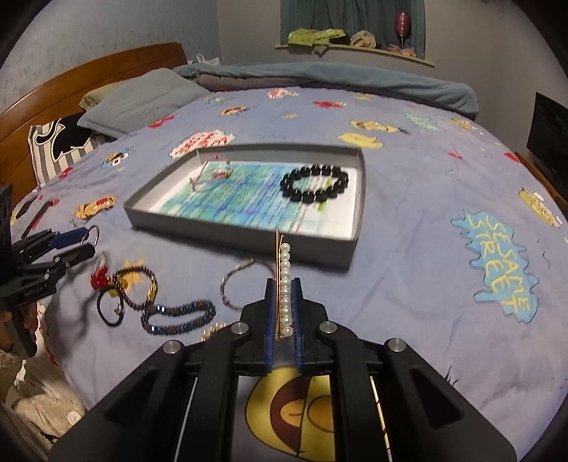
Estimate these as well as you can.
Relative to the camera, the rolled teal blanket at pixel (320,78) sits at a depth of 0.918 meters.
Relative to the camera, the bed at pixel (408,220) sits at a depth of 0.214 meters.
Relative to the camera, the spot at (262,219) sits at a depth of 0.241 meters.
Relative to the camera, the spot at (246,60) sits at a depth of 1.821 meters.
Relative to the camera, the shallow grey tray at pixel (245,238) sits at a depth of 0.189 meters.
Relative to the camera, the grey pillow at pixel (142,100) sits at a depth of 0.747 meters.
